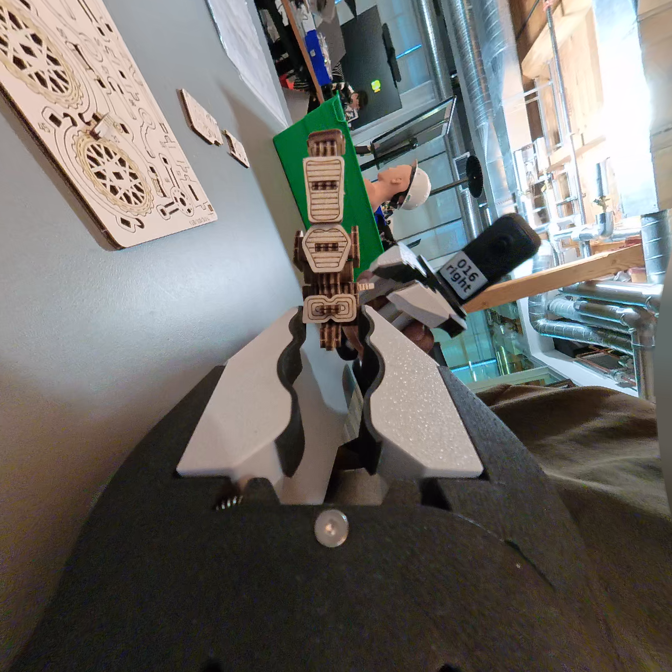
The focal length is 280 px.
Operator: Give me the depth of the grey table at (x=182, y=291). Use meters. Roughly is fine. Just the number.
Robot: 0.14
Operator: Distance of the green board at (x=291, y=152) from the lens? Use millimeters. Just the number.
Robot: 393
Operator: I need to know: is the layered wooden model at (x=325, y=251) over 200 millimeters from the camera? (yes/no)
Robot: no
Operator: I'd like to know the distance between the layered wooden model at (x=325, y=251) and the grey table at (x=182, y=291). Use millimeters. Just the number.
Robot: 78
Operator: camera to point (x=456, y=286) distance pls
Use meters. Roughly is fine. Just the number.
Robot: 0.28
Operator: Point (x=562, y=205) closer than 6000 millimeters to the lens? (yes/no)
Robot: yes
